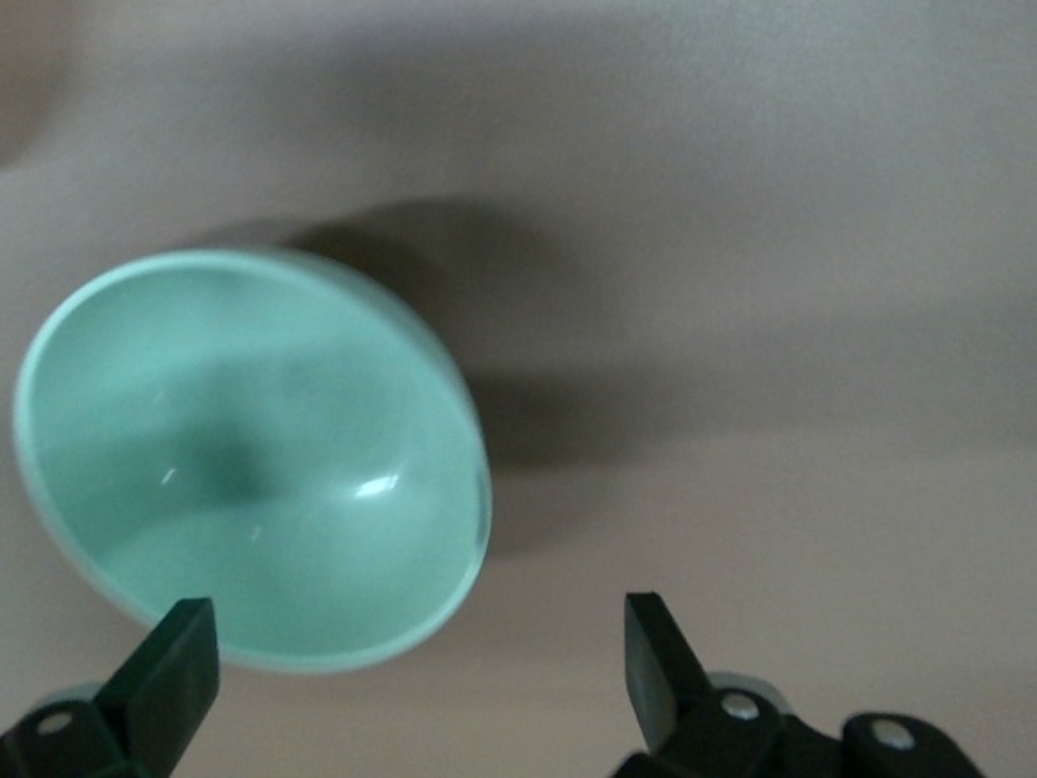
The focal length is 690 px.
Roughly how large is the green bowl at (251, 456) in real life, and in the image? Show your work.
Real size ~ 14.0 cm
Opposite edges: (18, 461), (487, 461)
Size in the image = 487 - 18 = 469 px
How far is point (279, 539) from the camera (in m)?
0.238
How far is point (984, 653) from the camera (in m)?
0.239
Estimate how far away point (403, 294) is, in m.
0.216
